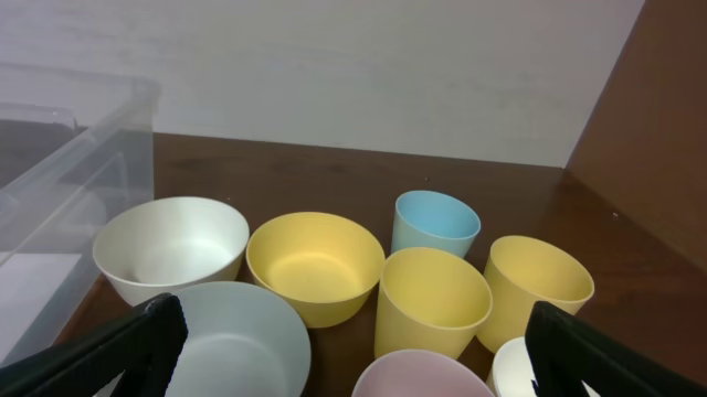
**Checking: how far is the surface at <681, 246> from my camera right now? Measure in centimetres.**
48.0 centimetres

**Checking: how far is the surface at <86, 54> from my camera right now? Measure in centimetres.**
50.3 centimetres

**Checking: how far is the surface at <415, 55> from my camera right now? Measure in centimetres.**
54.6 centimetres

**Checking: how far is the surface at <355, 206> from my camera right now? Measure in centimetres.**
46.6 centimetres

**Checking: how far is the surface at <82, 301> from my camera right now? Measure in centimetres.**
28.3 centimetres

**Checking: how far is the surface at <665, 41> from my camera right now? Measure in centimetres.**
51.1 centimetres

